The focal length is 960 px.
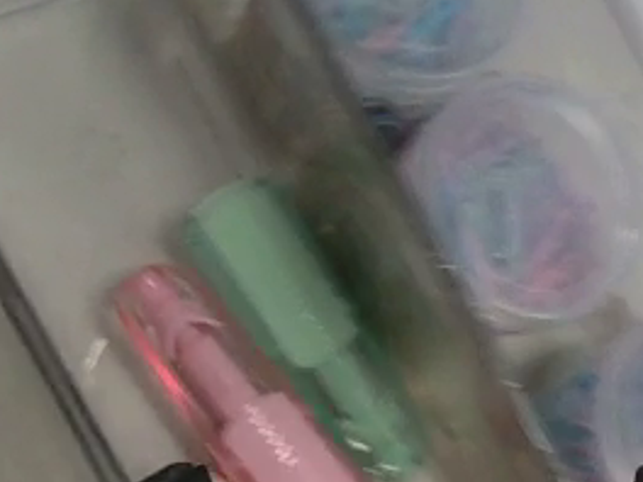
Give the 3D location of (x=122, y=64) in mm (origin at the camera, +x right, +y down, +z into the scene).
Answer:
(-49, -44, 260)

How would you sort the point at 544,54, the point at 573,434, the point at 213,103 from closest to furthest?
the point at 573,434, the point at 544,54, the point at 213,103

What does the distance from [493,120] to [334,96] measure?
0.038 metres

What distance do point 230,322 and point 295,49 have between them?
64 mm

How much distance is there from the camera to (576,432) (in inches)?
8.06

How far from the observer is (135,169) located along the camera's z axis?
25.1 centimetres

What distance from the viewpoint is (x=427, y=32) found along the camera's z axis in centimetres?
22.6

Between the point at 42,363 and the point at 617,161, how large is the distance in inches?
5.34

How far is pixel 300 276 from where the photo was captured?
0.237 meters

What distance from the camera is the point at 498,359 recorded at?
20.0 cm

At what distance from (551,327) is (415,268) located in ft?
0.110

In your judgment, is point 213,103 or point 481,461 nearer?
point 481,461

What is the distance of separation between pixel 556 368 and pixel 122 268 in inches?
4.23

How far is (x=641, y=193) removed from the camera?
22.3cm

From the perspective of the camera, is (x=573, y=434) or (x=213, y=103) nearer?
(x=573, y=434)

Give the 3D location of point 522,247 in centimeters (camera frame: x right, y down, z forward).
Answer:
(4.6, 0.1, 21.5)

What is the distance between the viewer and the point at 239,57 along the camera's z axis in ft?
0.831

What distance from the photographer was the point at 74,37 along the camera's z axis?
0.258 metres

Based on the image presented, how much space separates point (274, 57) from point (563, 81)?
6.8 centimetres

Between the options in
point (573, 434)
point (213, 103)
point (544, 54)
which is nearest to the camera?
point (573, 434)

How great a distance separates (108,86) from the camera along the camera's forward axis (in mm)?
257

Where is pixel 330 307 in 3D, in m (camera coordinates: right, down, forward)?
(0.003, 0.017, 0.236)
